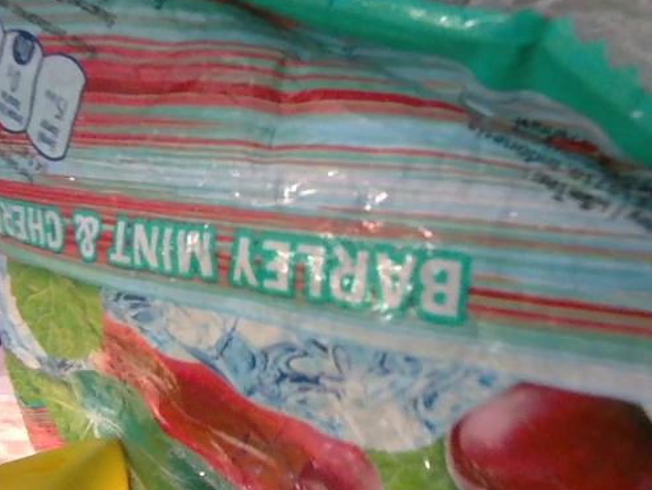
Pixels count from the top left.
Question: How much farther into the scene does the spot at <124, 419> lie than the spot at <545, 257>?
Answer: 1.2 inches

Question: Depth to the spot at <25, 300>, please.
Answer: 3.4 inches

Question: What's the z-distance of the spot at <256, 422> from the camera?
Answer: 2.7 inches

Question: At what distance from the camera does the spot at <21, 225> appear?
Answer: 3.3 inches

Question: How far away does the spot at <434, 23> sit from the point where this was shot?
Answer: 2.4 inches

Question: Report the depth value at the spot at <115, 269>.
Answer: 2.9 inches

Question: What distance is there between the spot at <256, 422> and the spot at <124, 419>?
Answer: 1.1 inches

